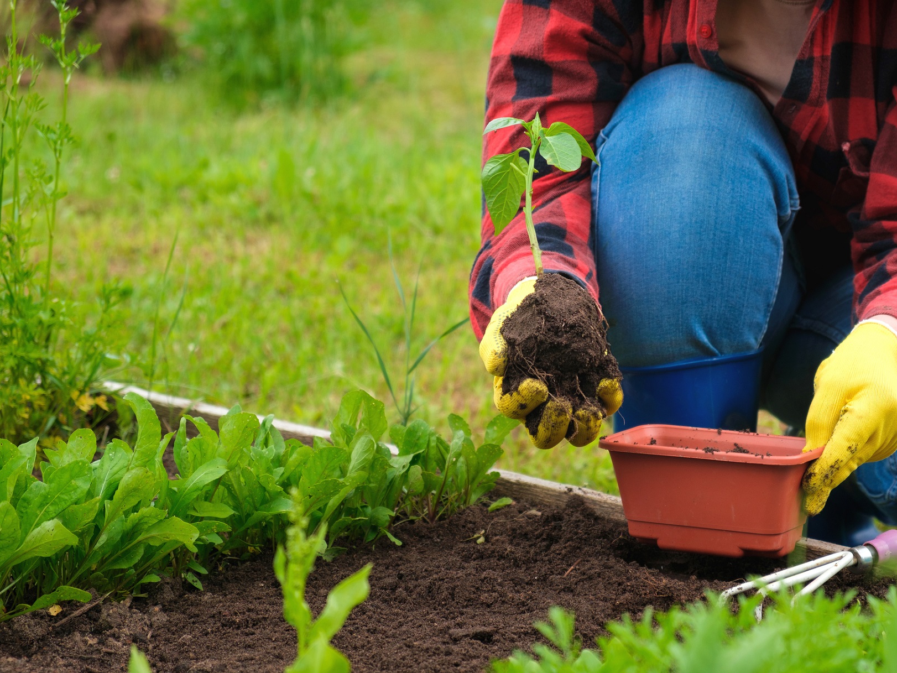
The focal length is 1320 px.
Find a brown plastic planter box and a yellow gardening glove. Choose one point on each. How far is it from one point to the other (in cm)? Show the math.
Brown plastic planter box: at (710, 488), depth: about 116.6 cm
Yellow gardening glove: at (856, 410), depth: about 116.4 cm
Difference across the image: about 14.6 cm
Depth difference = 116.6 - 116.4 = 0.2 cm
Total distance = sqrt(difference across the image^2 + depth difference^2) = sqrt(14.6^2 + 0.2^2) = 14.6 cm
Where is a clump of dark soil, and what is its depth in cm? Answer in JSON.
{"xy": [558, 345], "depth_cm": 112.8}
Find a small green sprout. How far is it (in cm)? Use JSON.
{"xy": [520, 173], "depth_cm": 120.2}
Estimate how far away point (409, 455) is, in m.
1.286
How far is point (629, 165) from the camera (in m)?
1.359
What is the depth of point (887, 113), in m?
1.362
